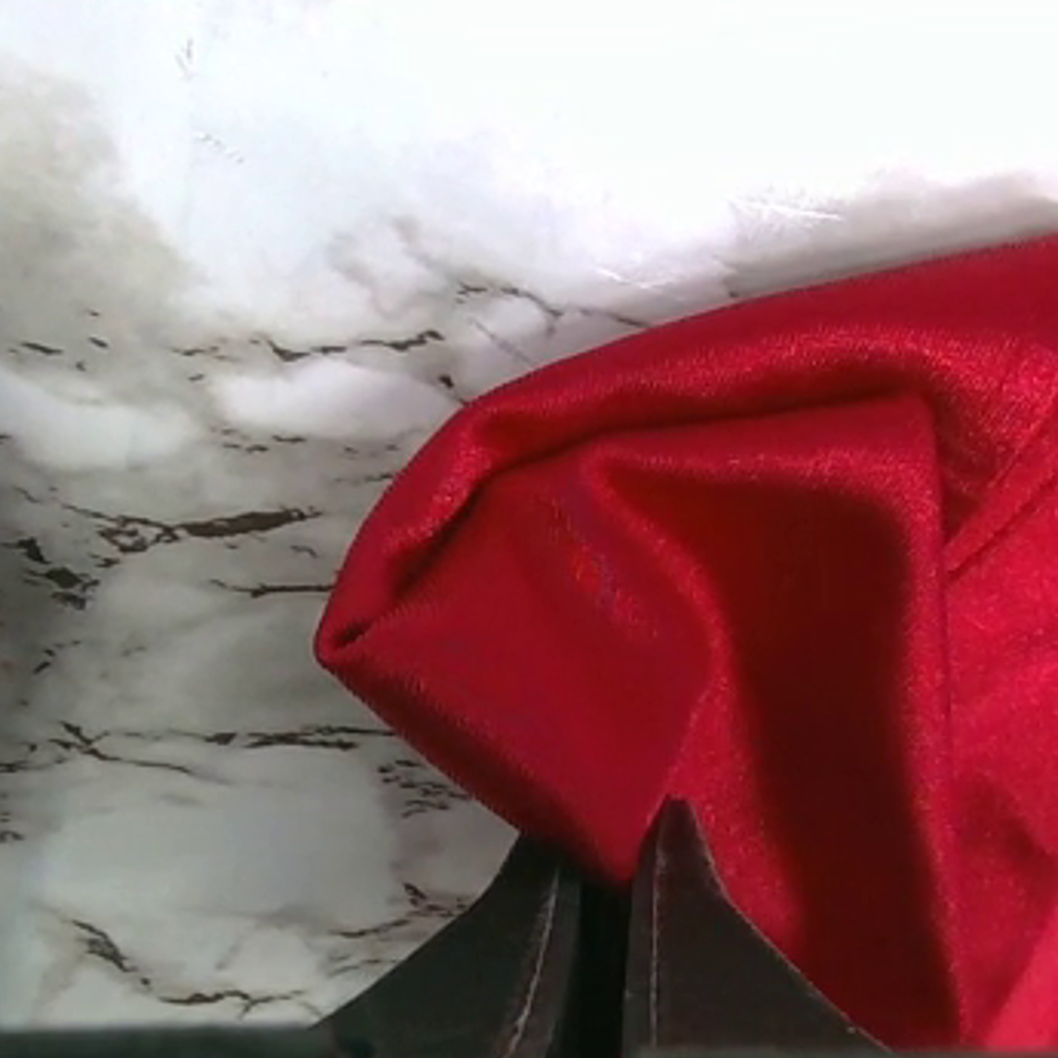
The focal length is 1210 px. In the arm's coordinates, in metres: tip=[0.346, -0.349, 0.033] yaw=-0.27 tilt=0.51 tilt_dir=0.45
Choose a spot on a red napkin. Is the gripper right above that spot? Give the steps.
Red napkin: pixel (921, 571)
Going straight down, the gripper lands at: (582, 766)
Gap right in the image: about 0.040 m
Gap up in the image: about 0.028 m
Image right, in the arm's axes = (cos(yaw), sin(yaw)) = (cos(-0.27), sin(-0.27)) = (0.964, -0.267)
Image up, in the arm's axes = (-sin(yaw), cos(yaw)) = (0.267, 0.964)
Move = gap right * image right + gap up * image up = 0.040 * (0.964, -0.267) + 0.028 * (0.267, 0.964) = (0.046, 0.016) m
New position = tip + move = (0.346, -0.349) + (0.046, 0.016) = (0.392, -0.333) m
Length of the move = sqrt(0.046^2 + 0.016^2) = 0.049 m
Lined up (within 0.02 m)? 0.049 >= 0.02, so no
